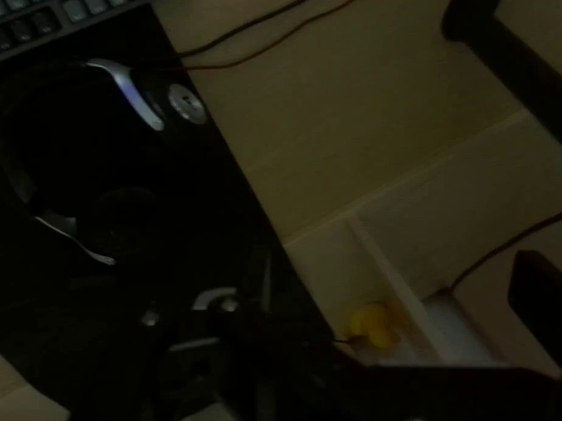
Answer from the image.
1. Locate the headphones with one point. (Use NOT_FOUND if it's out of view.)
(135, 99)
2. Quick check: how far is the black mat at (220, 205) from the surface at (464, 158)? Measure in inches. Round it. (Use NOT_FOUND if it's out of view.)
14
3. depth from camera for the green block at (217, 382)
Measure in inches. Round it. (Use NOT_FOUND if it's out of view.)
NOT_FOUND
